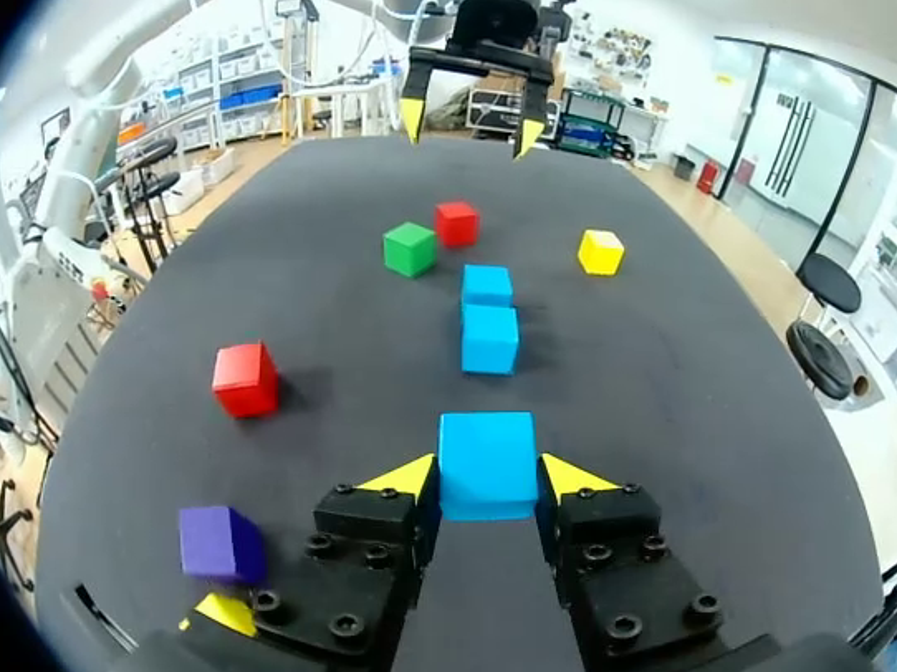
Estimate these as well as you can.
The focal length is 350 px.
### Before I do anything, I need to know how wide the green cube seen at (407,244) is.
4.2 cm

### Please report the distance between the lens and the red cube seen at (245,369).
15.0 cm

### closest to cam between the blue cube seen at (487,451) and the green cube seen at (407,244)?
the blue cube

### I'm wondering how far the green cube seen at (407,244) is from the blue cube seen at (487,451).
19.7 cm

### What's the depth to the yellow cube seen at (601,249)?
30.1 cm

